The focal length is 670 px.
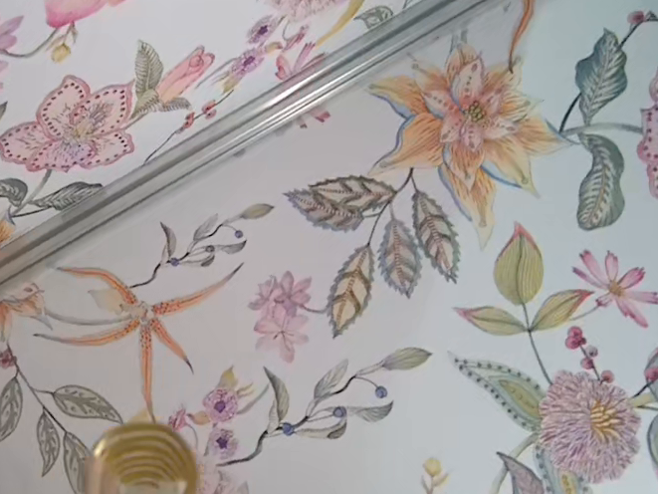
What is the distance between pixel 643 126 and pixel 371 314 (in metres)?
0.353

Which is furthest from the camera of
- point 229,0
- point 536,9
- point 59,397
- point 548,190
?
point 536,9

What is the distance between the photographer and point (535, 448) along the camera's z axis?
74.6 centimetres

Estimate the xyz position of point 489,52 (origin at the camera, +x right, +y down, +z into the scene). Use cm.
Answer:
(17.2, -21.3, 90.5)

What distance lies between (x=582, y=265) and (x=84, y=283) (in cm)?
54.9

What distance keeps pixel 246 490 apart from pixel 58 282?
1.059 feet

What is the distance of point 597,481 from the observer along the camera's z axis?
0.739m

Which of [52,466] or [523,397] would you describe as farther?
[523,397]

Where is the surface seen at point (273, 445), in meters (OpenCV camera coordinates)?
(-0.064, 0.202, 0.729)

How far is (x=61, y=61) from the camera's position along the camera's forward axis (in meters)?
0.576

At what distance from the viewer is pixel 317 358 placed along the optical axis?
2.509ft

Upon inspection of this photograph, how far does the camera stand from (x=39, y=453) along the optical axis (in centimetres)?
70.0

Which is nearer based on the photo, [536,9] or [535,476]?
[535,476]

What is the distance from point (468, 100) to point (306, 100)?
186 mm

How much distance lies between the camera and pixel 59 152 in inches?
26.59

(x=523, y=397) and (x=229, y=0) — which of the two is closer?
(x=229, y=0)

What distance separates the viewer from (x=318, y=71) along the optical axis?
85.5 centimetres

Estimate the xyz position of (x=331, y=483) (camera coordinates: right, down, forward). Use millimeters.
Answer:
(-2, 234, 721)

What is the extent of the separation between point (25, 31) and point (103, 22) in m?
0.074

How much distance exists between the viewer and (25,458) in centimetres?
69.6

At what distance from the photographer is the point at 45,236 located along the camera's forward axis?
0.765 m

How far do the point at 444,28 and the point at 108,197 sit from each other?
45.2 cm

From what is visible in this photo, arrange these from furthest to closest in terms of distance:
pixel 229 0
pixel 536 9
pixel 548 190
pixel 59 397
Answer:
pixel 536 9
pixel 548 190
pixel 59 397
pixel 229 0
